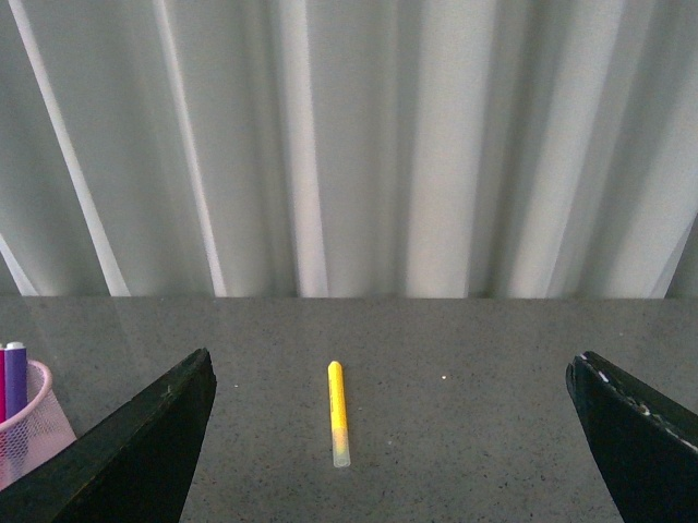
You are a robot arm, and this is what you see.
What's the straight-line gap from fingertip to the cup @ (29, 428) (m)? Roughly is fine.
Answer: 0.38 m
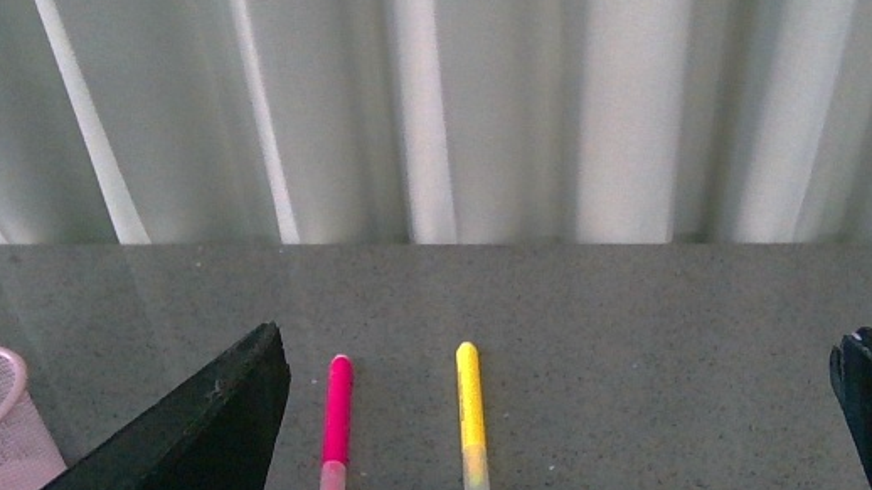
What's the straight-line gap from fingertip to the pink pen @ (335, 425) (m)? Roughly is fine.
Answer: 0.38 m
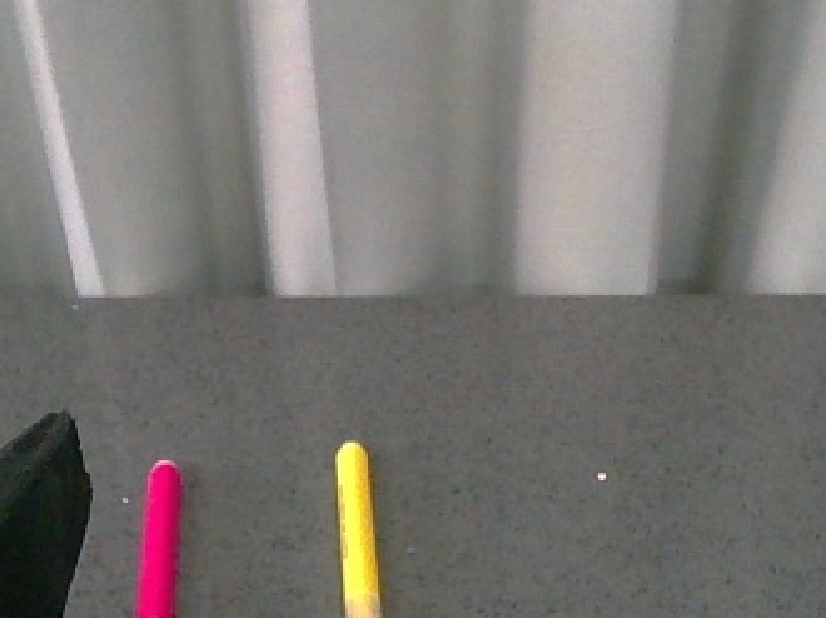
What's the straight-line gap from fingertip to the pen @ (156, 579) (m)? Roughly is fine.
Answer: 0.38 m
